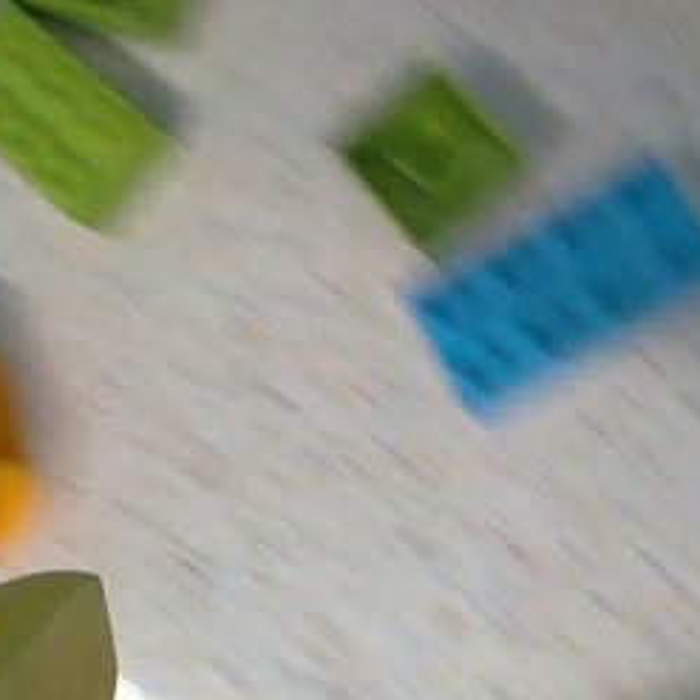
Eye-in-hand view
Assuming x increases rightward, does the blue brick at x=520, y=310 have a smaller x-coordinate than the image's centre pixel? no
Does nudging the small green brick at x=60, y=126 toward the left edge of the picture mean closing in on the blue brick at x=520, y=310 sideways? no
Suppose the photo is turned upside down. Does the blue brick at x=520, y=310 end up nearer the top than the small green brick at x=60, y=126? yes
